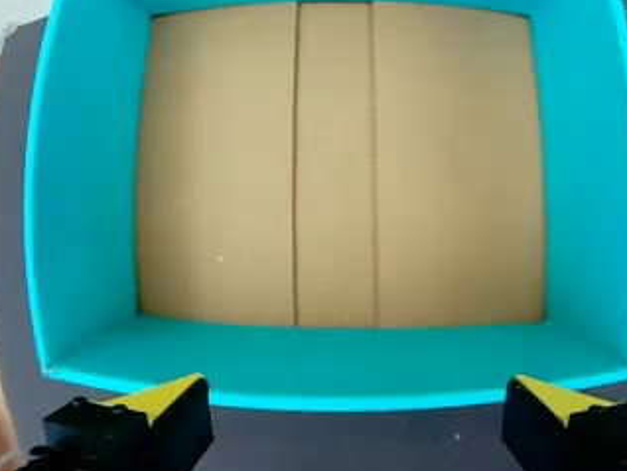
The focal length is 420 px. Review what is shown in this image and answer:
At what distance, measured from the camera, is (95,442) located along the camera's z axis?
6.6 cm

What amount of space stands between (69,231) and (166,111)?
14.3 centimetres

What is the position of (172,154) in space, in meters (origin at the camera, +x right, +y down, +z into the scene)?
(-0.124, -0.069, 0.345)

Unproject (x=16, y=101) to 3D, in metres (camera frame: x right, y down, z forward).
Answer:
(-0.347, -0.148, 0.373)

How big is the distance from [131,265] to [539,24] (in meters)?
0.414

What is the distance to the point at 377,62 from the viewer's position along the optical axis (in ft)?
1.059

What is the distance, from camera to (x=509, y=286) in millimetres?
318

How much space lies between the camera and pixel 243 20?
33.3 cm

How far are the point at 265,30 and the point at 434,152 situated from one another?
0.592 ft

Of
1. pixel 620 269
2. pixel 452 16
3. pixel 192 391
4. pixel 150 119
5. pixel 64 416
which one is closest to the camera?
pixel 64 416

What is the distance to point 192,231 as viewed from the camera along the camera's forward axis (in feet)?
1.131

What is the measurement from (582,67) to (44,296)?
1.286ft

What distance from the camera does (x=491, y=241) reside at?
0.319 metres

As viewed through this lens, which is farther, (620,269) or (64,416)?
(620,269)

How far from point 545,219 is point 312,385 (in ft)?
0.781

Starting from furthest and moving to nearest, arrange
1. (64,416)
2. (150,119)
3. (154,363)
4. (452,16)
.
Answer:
(150,119), (452,16), (154,363), (64,416)

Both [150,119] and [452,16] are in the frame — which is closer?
[452,16]

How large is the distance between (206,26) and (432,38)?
20.2 centimetres

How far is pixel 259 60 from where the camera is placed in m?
0.332

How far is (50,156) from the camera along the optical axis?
23.3 centimetres

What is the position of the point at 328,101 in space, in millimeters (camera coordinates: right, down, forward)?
(11, -109, 329)

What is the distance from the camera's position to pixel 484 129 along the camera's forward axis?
0.316 metres
